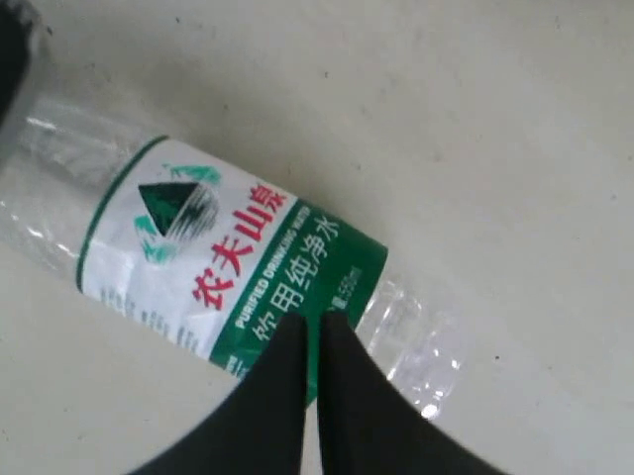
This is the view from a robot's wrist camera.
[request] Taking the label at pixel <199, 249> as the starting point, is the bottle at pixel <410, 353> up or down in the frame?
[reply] down
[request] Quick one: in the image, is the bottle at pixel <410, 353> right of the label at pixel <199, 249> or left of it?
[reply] right
